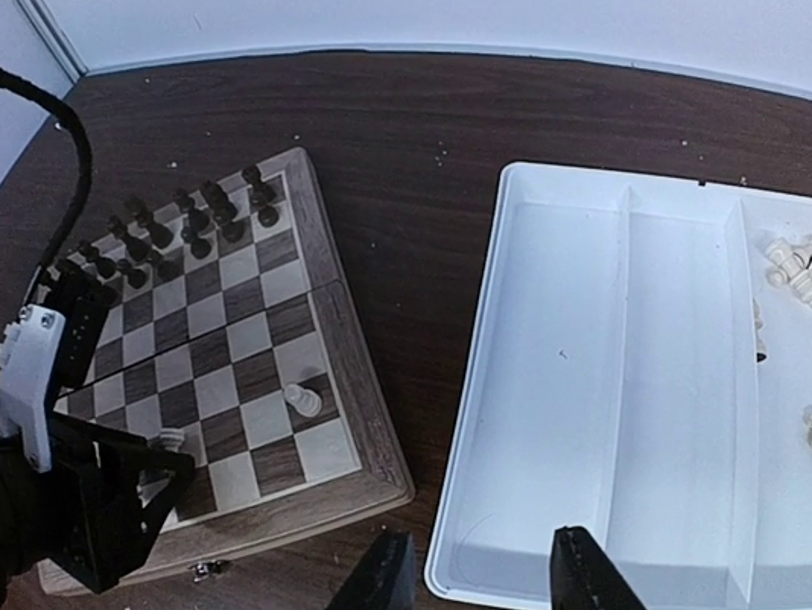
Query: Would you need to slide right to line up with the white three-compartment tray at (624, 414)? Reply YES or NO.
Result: YES
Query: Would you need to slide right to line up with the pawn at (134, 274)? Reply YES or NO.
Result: NO
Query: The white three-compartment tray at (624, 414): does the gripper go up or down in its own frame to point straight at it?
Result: It's down in the gripper's frame.
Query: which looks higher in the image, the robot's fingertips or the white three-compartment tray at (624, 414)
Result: In the image, the white three-compartment tray at (624, 414) appears higher than the robot's fingertips.
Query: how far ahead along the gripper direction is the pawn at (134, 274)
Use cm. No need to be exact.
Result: Still 24 centimetres.
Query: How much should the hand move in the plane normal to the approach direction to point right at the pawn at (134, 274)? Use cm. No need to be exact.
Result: It's 26 centimetres left and 5 centimetres down in the gripper's frame.
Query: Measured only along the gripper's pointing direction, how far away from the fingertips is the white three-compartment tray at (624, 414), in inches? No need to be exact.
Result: Something like 7 inches.
